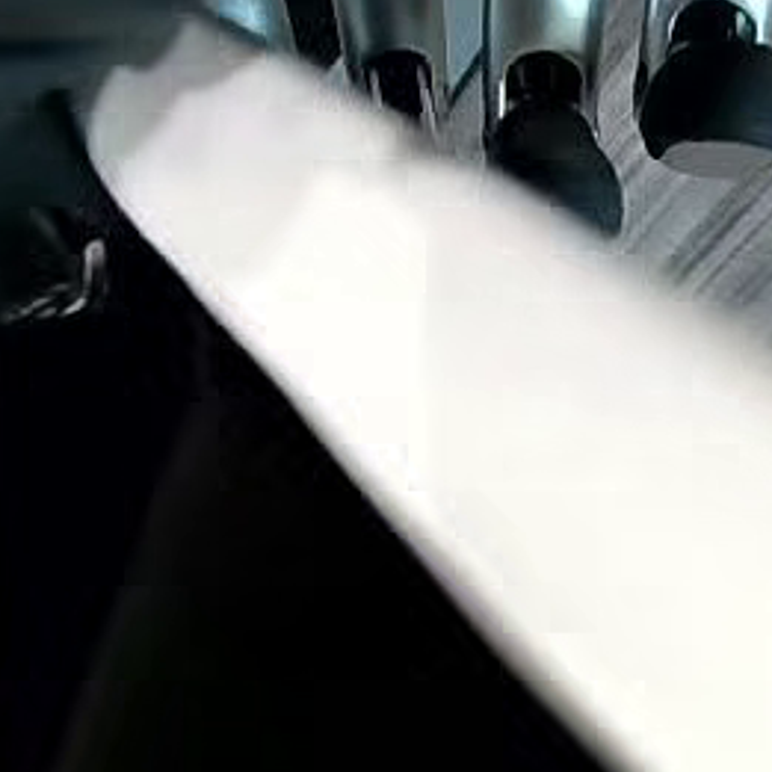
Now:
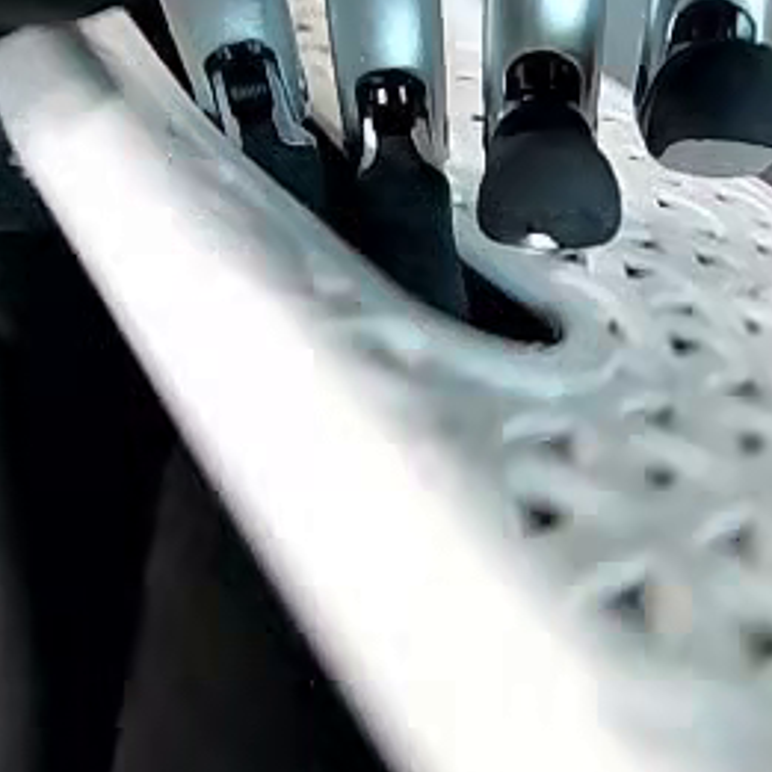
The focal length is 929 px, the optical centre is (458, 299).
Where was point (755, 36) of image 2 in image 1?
on the gripper
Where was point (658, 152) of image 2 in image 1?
on the gripper
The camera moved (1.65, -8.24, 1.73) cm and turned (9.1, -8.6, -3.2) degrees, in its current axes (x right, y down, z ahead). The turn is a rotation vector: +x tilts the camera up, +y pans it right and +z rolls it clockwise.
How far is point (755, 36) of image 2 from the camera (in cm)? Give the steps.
In image 1: it moves with the camera, so can't triangulate
Depth by eye ≈ 11.2 cm
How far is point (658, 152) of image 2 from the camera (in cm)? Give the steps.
In image 1: it moves with the camera, so can't triangulate
Depth by eye ≈ 11.2 cm
